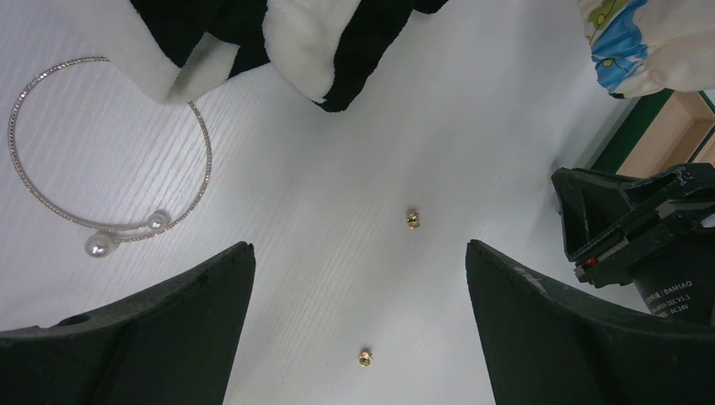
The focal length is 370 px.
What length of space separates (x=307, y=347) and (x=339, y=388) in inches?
1.96

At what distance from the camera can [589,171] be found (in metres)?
0.281

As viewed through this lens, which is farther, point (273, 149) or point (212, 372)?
point (273, 149)

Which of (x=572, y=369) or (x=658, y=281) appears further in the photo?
(x=658, y=281)

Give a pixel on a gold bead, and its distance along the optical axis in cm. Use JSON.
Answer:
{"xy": [411, 219], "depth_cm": 28.5}

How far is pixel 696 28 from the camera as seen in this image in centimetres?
16.0

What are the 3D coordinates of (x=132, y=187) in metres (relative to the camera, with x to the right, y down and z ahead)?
(-0.148, -0.010, 0.232)

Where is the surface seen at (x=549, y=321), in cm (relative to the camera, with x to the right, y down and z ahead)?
(4.2, 2.7, 8.2)

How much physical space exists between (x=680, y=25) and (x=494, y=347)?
0.547 ft

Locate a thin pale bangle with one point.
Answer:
(208, 160)

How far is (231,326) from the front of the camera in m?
0.121

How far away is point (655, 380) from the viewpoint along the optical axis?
0.179 feet

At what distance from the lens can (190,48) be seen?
0.615 feet

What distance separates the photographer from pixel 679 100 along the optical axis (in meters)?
0.327

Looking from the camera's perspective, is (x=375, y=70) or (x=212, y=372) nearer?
(x=212, y=372)

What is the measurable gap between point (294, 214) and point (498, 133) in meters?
0.173

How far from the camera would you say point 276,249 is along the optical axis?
26.5cm

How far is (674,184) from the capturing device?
18.8 centimetres

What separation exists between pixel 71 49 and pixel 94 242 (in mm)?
115
